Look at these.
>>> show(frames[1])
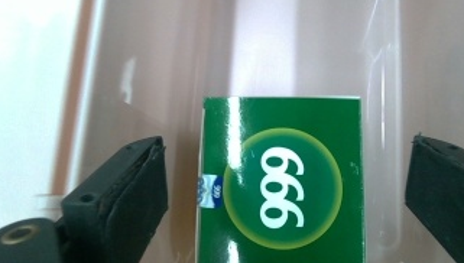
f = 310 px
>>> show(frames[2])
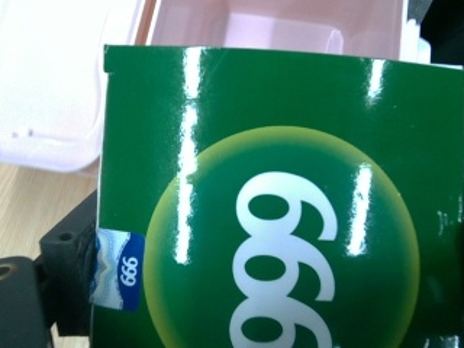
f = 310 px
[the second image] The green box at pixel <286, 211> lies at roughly 68 mm from the camera.
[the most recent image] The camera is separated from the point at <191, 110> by 70 mm.
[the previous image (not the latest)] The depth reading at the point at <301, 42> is 256 mm.
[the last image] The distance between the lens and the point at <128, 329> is 69 mm.
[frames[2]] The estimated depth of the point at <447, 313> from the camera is 68 mm.
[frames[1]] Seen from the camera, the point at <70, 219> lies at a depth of 65 mm.
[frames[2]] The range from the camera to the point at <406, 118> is 69 mm.
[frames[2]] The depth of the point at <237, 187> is 69 mm.
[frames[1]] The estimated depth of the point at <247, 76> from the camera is 255 mm.
